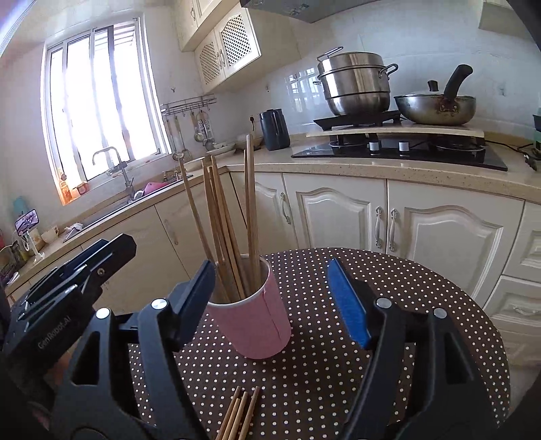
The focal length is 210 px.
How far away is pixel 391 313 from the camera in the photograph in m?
0.07

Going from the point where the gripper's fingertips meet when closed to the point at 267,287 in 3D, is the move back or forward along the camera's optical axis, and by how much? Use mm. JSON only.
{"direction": "forward", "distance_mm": 53}

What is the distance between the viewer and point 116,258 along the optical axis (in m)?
0.11

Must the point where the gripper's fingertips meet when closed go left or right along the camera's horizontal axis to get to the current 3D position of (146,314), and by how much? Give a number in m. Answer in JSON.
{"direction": "left", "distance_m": 0.051}

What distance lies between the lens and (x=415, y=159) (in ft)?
1.52

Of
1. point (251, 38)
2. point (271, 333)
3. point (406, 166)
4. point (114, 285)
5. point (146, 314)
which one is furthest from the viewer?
point (251, 38)

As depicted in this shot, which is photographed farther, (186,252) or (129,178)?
(129,178)

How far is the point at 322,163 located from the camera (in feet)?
2.05

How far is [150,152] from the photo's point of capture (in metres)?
1.35

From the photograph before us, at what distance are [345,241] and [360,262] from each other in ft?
1.31

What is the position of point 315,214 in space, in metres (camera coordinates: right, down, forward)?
(0.159, 0.021, 0.764)

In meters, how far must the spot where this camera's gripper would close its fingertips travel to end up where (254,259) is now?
0.10

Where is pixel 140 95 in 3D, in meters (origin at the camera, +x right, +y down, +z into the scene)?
(-1.014, -0.865, 1.200)

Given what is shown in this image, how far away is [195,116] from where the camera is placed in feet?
4.70

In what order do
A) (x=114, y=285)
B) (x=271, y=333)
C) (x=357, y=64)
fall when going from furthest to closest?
(x=114, y=285) > (x=357, y=64) > (x=271, y=333)

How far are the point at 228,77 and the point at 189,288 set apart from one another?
142.3 centimetres

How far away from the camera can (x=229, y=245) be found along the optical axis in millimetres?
231

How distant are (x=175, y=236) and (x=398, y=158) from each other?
98.5cm

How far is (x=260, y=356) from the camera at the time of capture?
205mm

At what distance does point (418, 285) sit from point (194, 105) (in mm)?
1698

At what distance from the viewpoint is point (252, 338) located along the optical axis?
7.46 inches

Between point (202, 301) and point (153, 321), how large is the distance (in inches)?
1.27

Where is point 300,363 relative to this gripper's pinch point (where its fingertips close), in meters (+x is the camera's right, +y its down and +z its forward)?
(0.032, 0.143, 0.062)

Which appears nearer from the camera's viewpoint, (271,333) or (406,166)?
(271,333)

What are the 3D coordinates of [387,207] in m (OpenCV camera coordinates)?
(0.322, -0.002, 0.524)

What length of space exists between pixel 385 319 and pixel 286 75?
58.62 inches

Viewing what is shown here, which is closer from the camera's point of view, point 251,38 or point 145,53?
point 251,38
